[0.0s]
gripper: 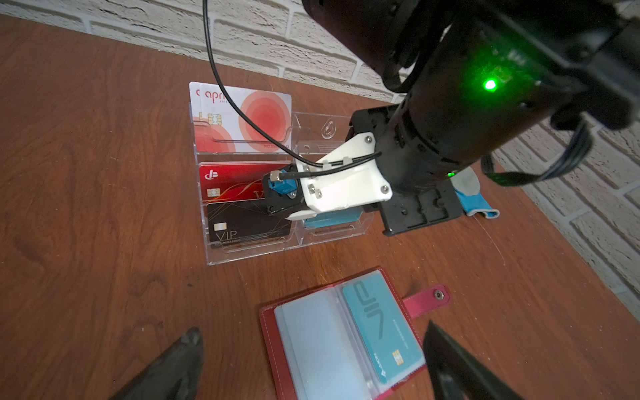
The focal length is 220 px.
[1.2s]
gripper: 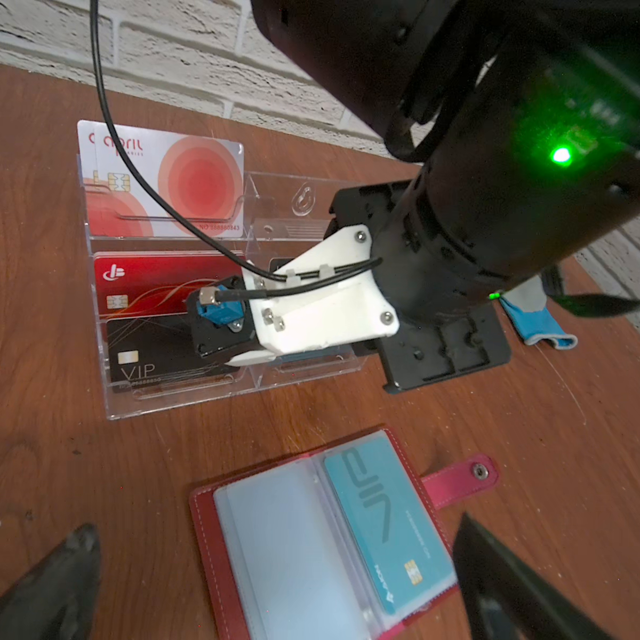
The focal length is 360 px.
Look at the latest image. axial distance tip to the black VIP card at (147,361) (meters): 0.132
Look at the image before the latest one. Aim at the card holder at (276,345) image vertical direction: down
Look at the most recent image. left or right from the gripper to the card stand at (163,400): left
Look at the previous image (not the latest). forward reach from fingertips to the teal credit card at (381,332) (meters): 0.088
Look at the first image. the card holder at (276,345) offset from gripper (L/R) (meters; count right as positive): -0.031
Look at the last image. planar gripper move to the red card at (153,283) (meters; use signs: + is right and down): (-0.071, -0.019)
